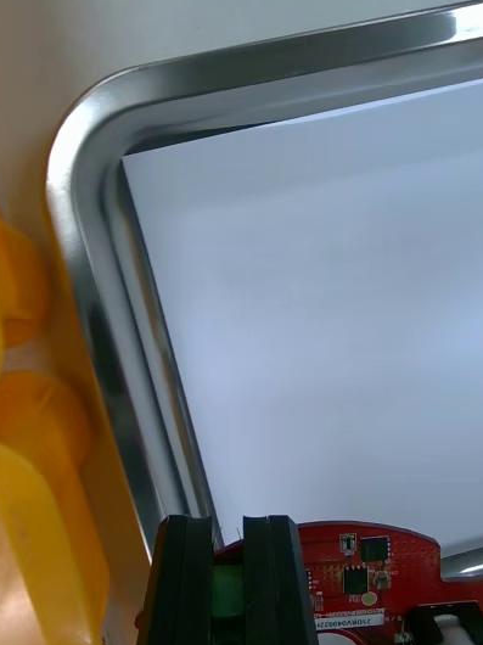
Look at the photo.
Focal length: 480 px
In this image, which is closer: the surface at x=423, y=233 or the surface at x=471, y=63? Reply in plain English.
Closer: the surface at x=471, y=63

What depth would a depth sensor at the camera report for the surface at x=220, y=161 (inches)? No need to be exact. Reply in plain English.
Close to 7 inches.

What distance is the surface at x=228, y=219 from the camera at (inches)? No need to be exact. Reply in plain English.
The surface at x=228, y=219 sits about 7 inches away.

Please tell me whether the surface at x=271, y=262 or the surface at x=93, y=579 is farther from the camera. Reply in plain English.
It's the surface at x=271, y=262.

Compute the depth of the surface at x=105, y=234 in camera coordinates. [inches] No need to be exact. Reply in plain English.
Close to 7 inches.

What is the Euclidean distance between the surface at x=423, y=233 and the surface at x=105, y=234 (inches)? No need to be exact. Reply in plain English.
It comes to 5 inches.

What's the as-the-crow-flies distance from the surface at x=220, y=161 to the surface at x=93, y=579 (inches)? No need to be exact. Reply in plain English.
Approximately 6 inches.

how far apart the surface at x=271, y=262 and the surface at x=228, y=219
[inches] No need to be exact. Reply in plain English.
Estimated: 1 inch.

